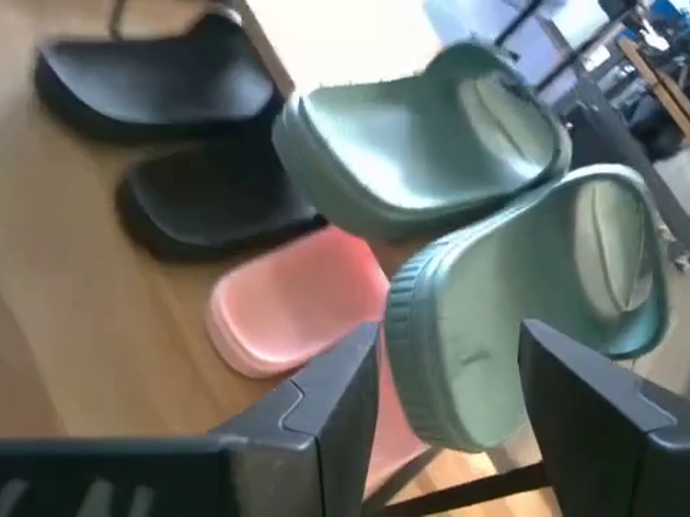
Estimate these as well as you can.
<question>Were the sage green slide located at x=410, y=151 swapped with the pink slide located at x=295, y=299, would the sage green slide located at x=410, y=151 move toward the right side of the frame?</question>
<answer>No.</answer>
<question>Suppose someone mistakenly exchanged the positions of the sage green slide located at x=410, y=151 and the pink slide located at x=295, y=299. Would the pink slide located at x=295, y=299 end up on the left or right of the sage green slide located at x=410, y=151 from this camera's view?</question>
<answer>Right.</answer>
